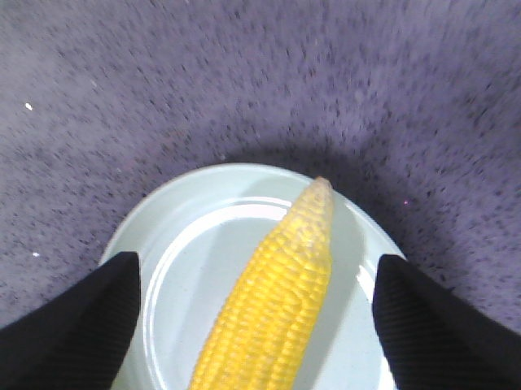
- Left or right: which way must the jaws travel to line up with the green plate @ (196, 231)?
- Left
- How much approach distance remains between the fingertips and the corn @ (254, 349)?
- 3.7 centimetres
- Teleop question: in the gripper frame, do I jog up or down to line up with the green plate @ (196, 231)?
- Down
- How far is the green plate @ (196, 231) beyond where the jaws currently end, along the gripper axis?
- 10.9 centimetres
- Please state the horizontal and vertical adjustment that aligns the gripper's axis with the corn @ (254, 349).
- Left: 0.3 centimetres, down: 6.0 centimetres
